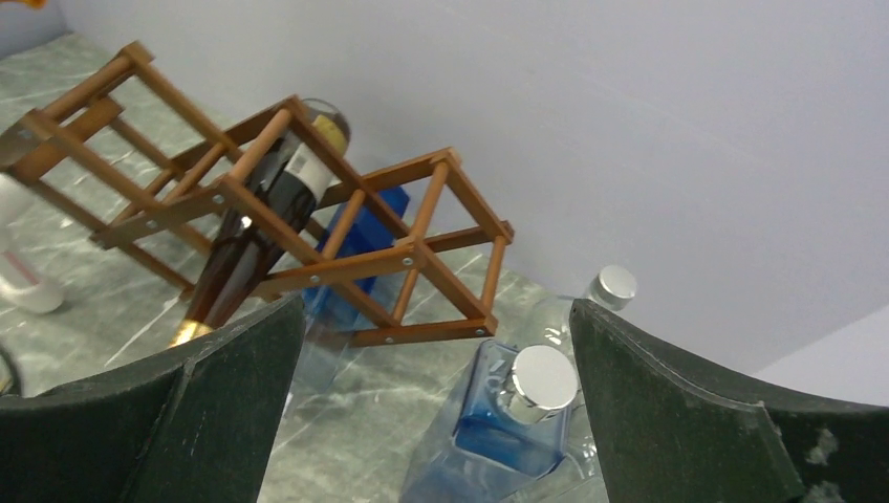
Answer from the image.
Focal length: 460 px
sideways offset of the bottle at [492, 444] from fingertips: 2.7 cm to the right
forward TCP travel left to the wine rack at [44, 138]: 20.5 cm
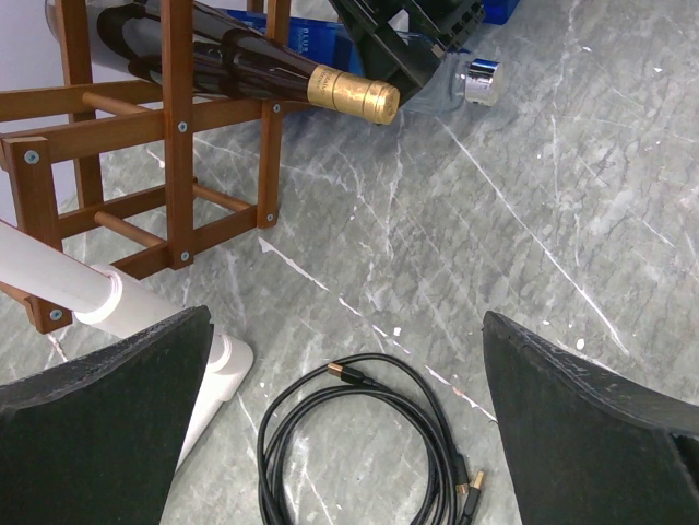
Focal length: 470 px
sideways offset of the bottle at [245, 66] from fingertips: 8.8 cm to the left
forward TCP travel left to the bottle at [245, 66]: 26.3 cm
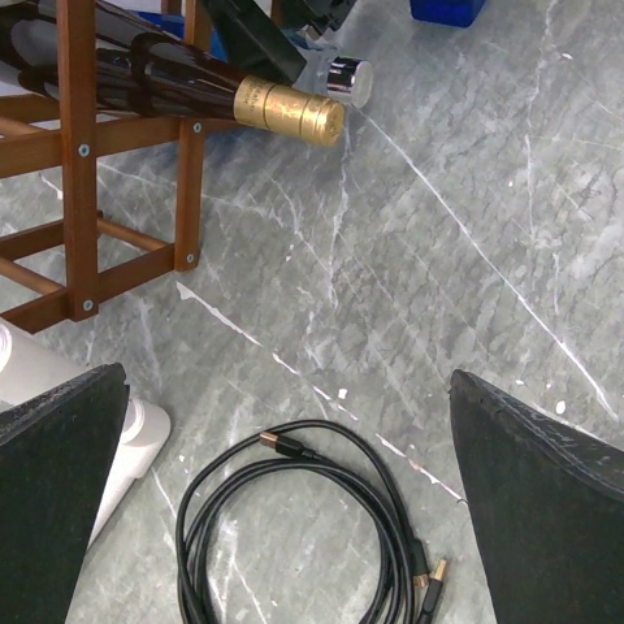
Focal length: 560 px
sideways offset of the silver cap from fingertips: 3.2 cm to the right
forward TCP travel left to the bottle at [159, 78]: 26.4 cm
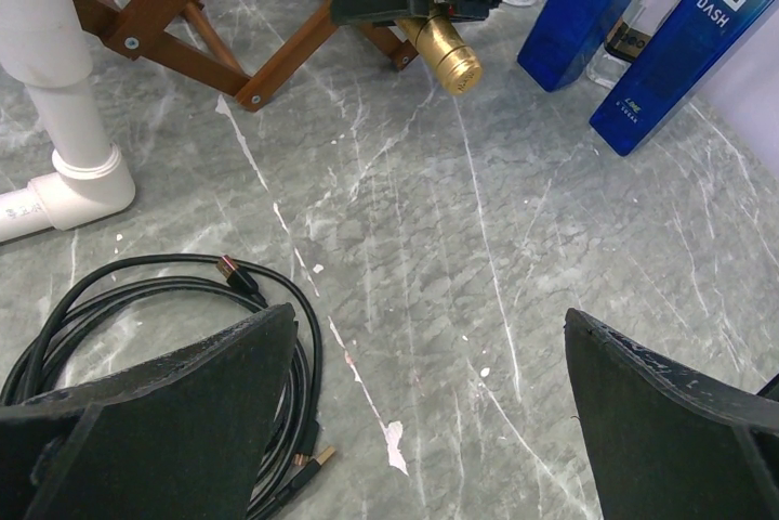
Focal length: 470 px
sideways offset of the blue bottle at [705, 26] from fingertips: 22.9 cm to the right
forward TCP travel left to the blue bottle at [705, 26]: 33.8 cm
